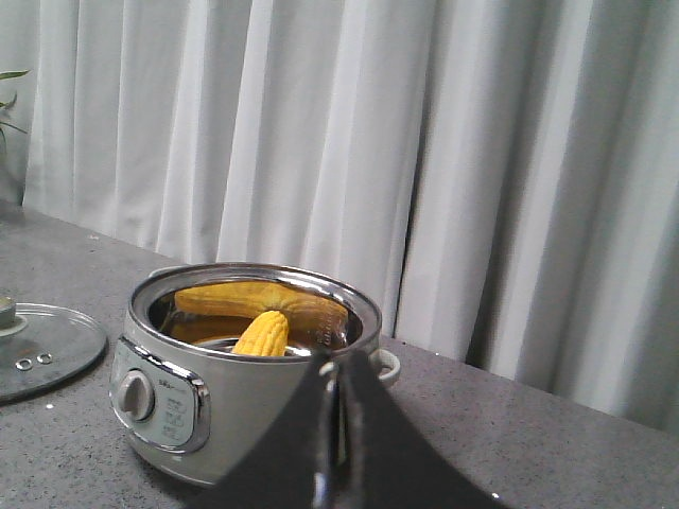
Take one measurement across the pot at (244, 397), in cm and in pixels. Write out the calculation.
Physical size ≈ 25.2 cm
Edge pixels: (117, 416), (345, 285)
Apparent size = √((345 − 117)² + (416 − 285)²) = 263 px
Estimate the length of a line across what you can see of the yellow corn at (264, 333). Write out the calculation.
Physical size ≈ 4.8 cm
Edge pixels: (243, 333), (289, 333)
Apparent size = 289 − 243 = 46 px
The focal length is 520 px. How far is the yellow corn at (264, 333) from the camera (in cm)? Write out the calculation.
Distance = focal length × physical size ÷ apparent size = 520 × 4.8 ÷ 46 = 54.3 cm
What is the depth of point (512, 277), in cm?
70.8
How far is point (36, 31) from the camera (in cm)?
113.3
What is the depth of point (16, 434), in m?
0.466
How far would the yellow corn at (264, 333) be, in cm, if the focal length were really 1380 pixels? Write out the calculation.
Distance = focal length × physical size ÷ apparent size = 1380 × 4.8 ÷ 46 = 144.0 cm
